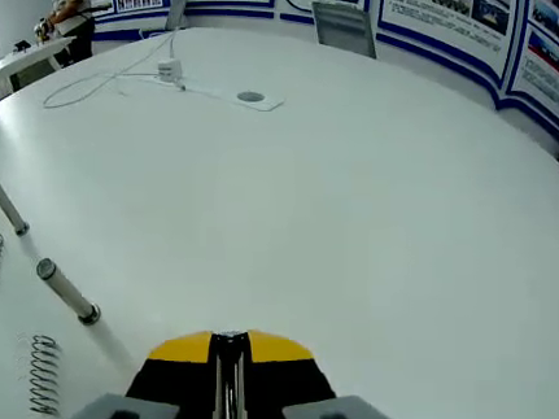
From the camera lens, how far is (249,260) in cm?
18.6

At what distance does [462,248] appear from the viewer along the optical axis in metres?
0.216

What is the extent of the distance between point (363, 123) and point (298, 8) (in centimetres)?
192.8

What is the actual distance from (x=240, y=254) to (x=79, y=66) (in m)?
0.792

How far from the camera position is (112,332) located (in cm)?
13.1

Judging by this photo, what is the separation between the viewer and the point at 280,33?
1891 millimetres

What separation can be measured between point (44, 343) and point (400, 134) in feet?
1.481

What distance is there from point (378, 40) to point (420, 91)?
1.403 m

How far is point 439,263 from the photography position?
201 mm

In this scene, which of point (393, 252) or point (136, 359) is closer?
point (136, 359)

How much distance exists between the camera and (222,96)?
1.247 feet

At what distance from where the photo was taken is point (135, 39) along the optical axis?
2.642 meters

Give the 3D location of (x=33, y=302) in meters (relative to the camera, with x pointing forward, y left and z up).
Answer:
(0.126, 0.171, -0.070)

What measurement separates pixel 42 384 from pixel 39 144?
1.076 feet

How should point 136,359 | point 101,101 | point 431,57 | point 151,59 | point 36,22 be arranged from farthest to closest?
point 36,22 → point 431,57 → point 151,59 → point 101,101 → point 136,359

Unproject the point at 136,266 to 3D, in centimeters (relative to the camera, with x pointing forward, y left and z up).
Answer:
(16.8, 9.7, -4.1)

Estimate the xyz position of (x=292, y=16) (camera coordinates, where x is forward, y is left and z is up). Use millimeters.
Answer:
(1744, -168, 1492)

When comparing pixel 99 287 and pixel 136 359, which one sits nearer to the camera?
pixel 136 359

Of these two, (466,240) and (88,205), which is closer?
(88,205)

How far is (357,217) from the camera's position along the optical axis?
22.8 cm

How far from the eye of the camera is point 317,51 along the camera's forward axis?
0.697 meters

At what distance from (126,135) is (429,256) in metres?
0.348

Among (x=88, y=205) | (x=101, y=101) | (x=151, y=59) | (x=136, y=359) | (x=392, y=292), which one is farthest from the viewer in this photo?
(x=151, y=59)
